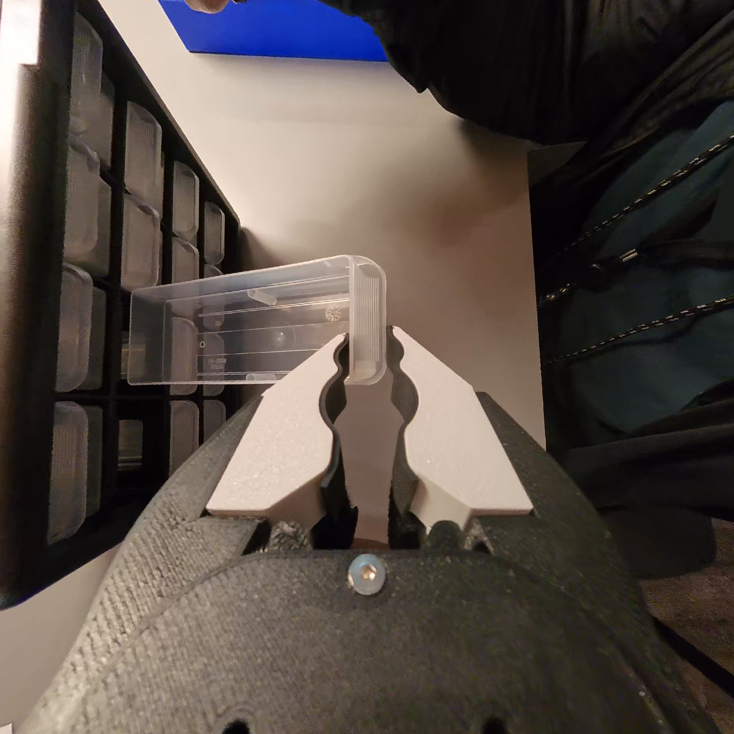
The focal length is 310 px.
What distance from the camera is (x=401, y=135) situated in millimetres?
354

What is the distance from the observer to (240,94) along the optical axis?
0.35 metres

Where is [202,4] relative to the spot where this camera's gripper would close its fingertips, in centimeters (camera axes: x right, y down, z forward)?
(-10.0, -20.4, 3.4)

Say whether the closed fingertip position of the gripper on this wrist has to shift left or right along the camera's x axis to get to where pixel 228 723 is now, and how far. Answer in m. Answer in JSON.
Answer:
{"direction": "left", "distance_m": 0.017}

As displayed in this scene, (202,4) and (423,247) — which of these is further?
(423,247)

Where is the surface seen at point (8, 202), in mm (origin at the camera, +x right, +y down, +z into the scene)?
(-130, -60, 112)

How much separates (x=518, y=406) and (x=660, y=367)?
14.6 cm

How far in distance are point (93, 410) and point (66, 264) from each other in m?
0.07

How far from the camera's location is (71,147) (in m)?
0.14

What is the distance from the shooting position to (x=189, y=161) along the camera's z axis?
23.6cm

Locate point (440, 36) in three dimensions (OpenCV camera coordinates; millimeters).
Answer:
(57, -257, 239)

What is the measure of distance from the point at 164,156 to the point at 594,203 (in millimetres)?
436

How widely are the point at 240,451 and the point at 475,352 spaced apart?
0.30 meters

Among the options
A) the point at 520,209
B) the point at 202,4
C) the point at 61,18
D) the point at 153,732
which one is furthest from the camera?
the point at 520,209

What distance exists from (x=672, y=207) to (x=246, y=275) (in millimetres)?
378

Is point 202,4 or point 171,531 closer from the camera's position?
point 171,531

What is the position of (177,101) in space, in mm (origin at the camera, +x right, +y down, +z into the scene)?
(-215, -301, 350)

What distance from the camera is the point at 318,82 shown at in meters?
0.36

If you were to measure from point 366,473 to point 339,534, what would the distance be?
2.44 inches

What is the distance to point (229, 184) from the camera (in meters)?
0.34

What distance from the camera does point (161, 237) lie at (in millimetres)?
212

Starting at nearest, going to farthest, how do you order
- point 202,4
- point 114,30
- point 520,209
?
point 114,30, point 202,4, point 520,209

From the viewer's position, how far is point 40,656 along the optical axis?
0.945 ft

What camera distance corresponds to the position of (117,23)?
357 millimetres

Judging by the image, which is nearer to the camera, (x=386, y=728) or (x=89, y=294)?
(x=386, y=728)

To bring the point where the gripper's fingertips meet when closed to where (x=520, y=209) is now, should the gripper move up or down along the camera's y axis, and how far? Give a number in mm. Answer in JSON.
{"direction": "up", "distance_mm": 162}

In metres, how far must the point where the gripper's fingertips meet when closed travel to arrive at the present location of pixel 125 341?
0.15
